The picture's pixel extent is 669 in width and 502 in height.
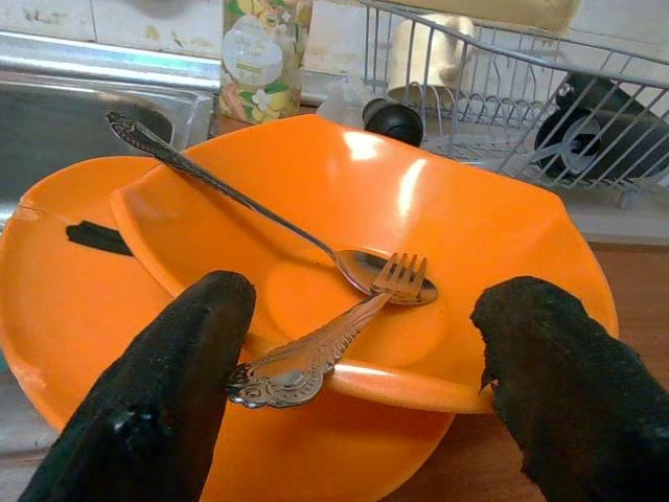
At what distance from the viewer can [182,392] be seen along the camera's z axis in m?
0.064

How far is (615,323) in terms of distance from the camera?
0.144 meters

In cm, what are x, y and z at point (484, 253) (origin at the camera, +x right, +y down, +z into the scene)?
(7.9, 0.4, 21.9)

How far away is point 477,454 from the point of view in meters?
0.165

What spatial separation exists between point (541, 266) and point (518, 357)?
0.410 ft

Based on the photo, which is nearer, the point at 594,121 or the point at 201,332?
the point at 201,332

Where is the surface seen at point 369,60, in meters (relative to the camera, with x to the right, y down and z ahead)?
(0.046, -0.237, 0.531)

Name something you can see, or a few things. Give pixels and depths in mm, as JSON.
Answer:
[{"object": "spoon", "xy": [367, 274], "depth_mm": 216}, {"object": "fork", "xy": [325, 350], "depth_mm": 108}]

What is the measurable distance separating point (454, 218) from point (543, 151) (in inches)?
7.57

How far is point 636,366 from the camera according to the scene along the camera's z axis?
0.212 ft

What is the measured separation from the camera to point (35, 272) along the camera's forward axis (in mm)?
182

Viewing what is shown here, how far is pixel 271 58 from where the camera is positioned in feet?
1.293

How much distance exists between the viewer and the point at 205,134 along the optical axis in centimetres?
38.1

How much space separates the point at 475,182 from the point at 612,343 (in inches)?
7.16

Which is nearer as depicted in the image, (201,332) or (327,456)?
(201,332)

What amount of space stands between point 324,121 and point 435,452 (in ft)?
0.622

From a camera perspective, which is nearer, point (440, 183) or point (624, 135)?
point (440, 183)

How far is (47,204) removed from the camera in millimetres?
217
